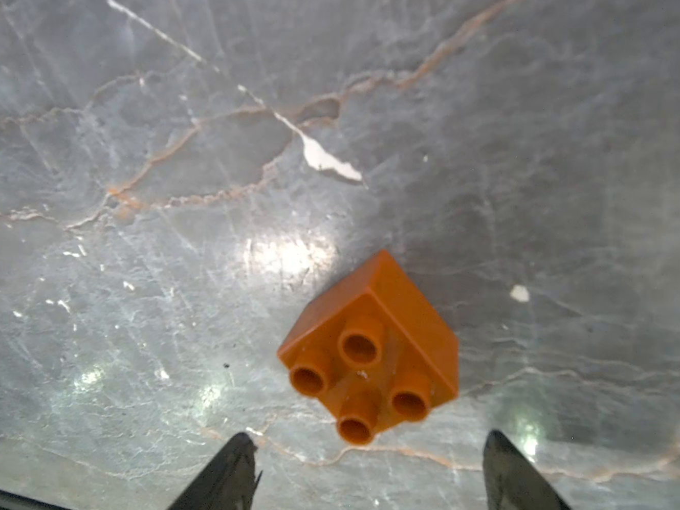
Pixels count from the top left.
Aligning the claw with the orange brick at [370, 350] in the gripper frame takes 0.0 cm left and 3.7 cm up.
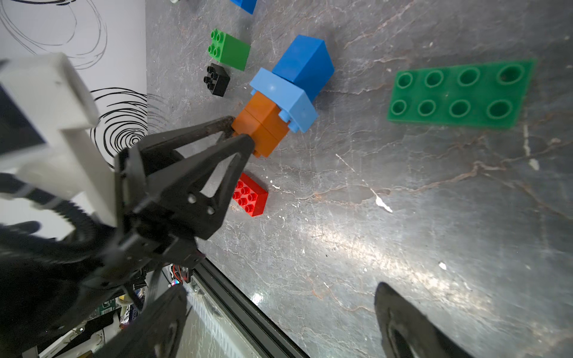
Aligning the claw with the green oblong brick at [458, 93] in the gripper frame takes 10.5 cm right and 7.7 cm up.
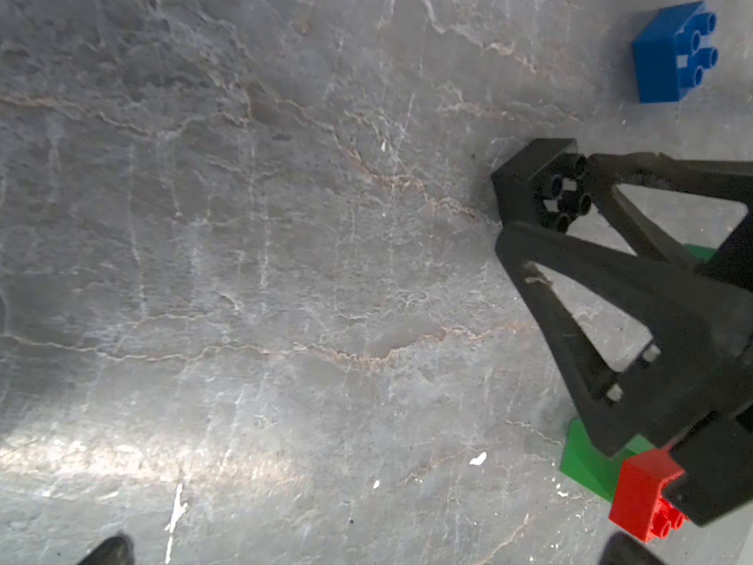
Aligning the claw with the blue brick in the gripper frame takes 14.4 cm right and 7.8 cm up.
